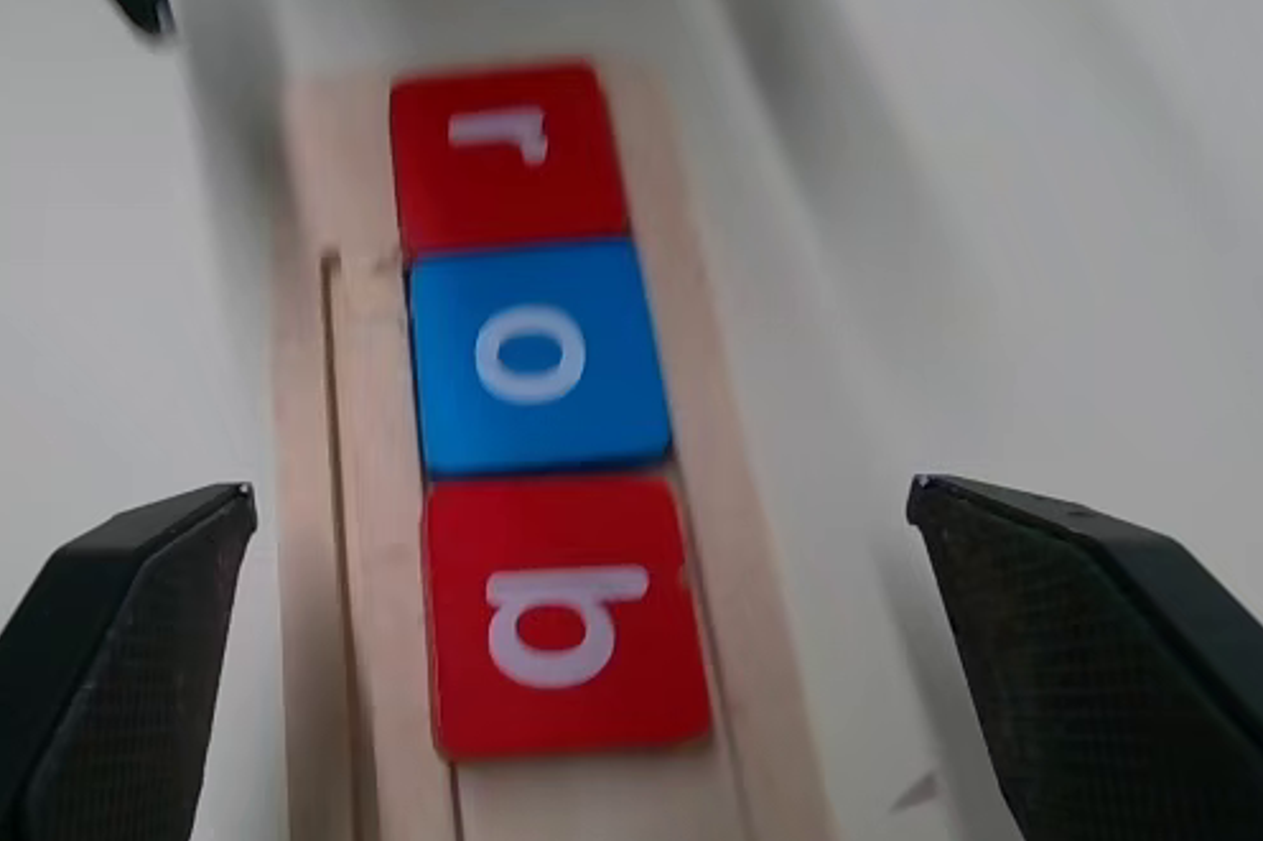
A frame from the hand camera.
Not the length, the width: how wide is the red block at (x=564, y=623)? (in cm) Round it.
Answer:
3 centimetres
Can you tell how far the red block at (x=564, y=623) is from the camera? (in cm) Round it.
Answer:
10 centimetres
